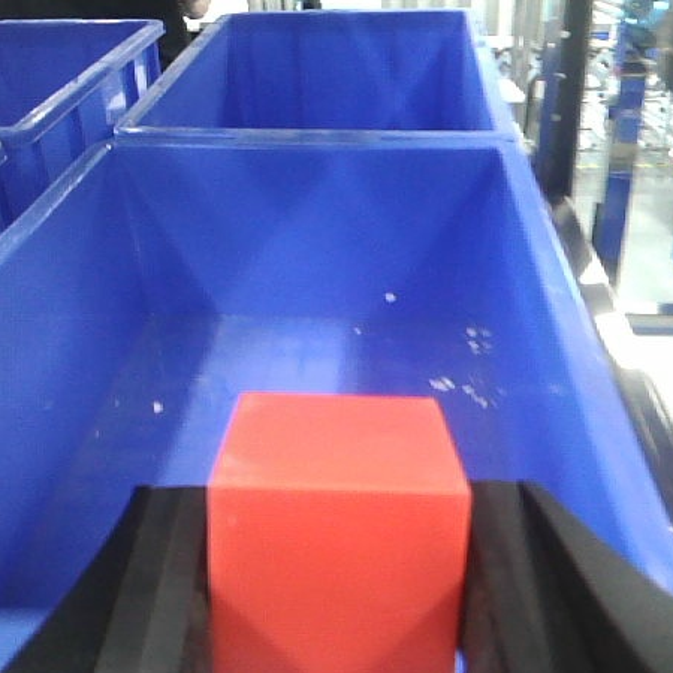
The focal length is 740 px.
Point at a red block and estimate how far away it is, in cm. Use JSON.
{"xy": [338, 494], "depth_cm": 9.7}
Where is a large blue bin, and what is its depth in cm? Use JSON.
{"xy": [409, 74], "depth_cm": 99.6}
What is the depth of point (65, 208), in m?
0.521
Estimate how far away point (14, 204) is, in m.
0.645
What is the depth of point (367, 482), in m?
0.098
